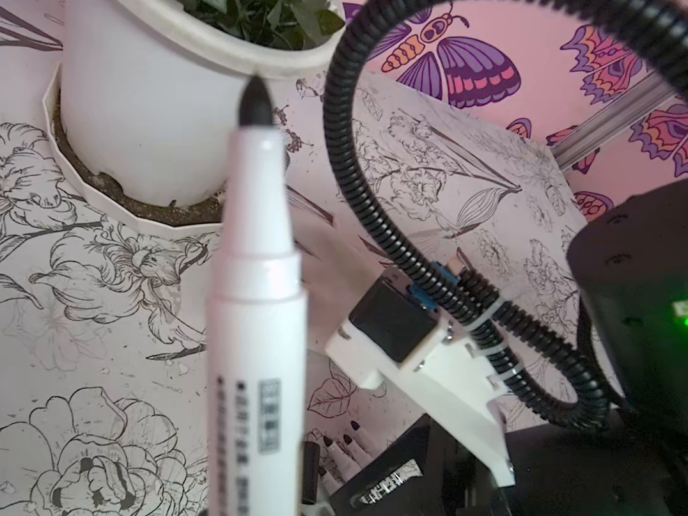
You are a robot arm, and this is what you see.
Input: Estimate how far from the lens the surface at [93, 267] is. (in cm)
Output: The z-distance from the camera to the surface at [93, 267] is 24.8 centimeters.
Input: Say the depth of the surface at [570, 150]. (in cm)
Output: The camera sees the surface at [570, 150] at a depth of 85.7 centimeters.
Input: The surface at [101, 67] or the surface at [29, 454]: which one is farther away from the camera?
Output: As for the surface at [101, 67] and the surface at [29, 454], the farther away is the surface at [101, 67].
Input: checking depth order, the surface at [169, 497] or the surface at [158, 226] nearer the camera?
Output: Depth-wise, of the surface at [169, 497] and the surface at [158, 226], the nearer is the surface at [169, 497].
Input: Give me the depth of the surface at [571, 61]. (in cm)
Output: The distance between the lens and the surface at [571, 61] is 71.4 centimeters.
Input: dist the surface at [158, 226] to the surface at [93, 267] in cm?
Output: In the real scene, the surface at [158, 226] and the surface at [93, 267] are separated by 4.9 centimeters, point to point.
